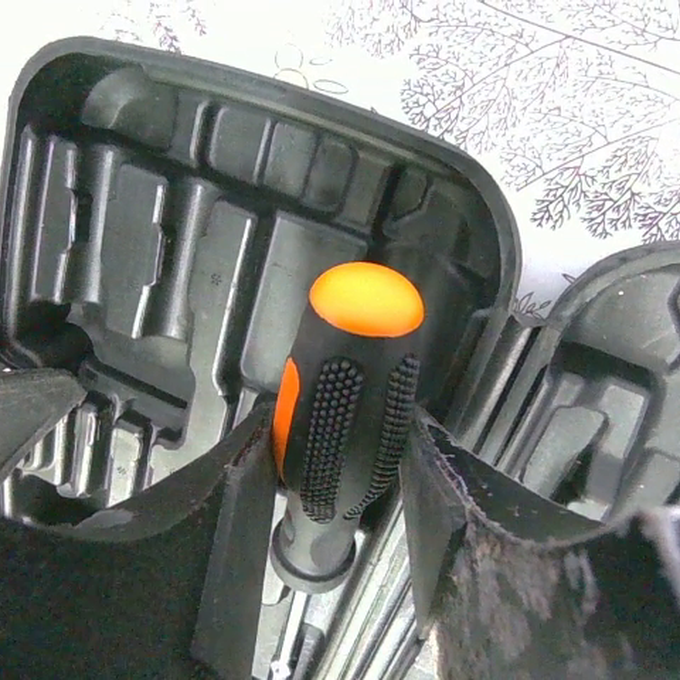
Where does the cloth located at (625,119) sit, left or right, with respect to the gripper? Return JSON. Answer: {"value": "right"}
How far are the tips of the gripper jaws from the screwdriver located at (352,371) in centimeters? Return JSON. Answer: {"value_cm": 3.8}
